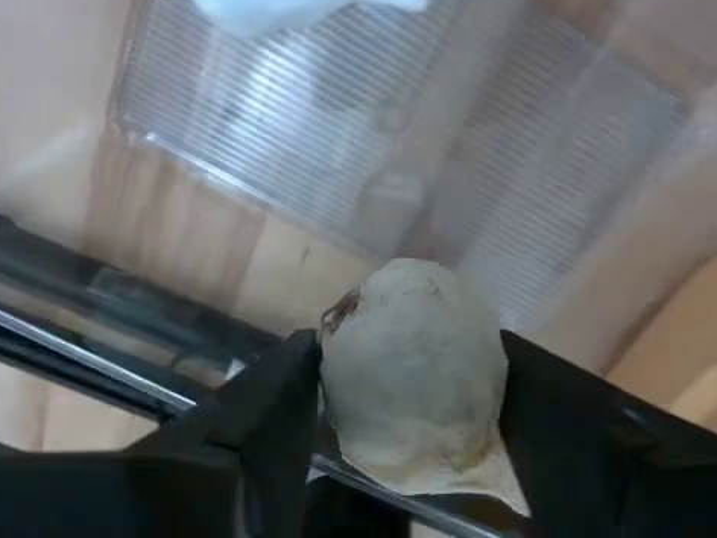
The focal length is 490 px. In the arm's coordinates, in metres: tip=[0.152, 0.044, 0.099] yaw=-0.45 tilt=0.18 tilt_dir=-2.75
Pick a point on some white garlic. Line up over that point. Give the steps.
White garlic: pixel (413, 377)
Going straight down, the gripper lands at: (415, 192)
Error right in the picture: about 0.003 m
Error up in the picture: about 0.010 m, ignoring height (the point only appears below the landing spot because of the viewpoint)
Picture right, in the arm's axes = (cos(yaw), sin(yaw)) = (cos(-0.45), sin(-0.45)) = (0.900, -0.435)
Picture up, in the arm's axes = (-sin(yaw), cos(yaw)) = (0.435, 0.900)
Move = error right * picture right + error up * picture up = 0.003 * (0.900, -0.435) + 0.010 * (0.435, 0.900) = (0.007, 0.008) m
Goal = tip + move = (0.152, 0.044) + (0.007, 0.008) = (0.159, 0.052) m
Distance to move = sqrt(0.007^2 + 0.008^2) = 0.011 m
Lined up already (within 0.02 m)? 0.011 < 0.02, so yes
